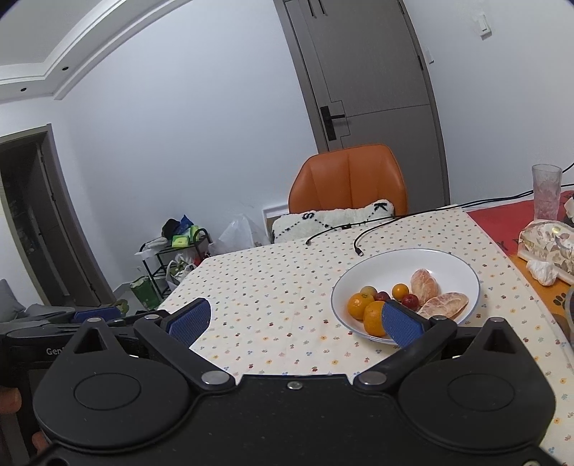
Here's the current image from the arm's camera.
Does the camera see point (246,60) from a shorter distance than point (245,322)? no
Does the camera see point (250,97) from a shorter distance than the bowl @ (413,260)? no
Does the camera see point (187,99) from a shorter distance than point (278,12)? no
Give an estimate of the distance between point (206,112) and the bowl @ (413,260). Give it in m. 1.81
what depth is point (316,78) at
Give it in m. 1.53
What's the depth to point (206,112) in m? 1.71
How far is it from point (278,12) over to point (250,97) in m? 0.68
